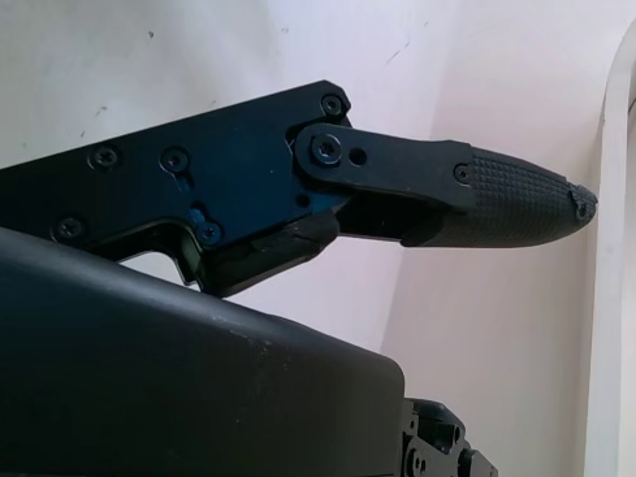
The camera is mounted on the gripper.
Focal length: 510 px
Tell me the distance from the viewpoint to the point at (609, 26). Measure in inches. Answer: about 28.9 in
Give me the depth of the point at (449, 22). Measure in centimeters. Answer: about 80.1 cm
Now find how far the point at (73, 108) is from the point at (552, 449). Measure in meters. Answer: about 0.599 m
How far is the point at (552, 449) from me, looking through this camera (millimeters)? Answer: about 577 mm
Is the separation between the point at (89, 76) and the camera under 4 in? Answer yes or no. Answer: no
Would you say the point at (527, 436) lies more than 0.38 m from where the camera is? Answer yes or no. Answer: yes
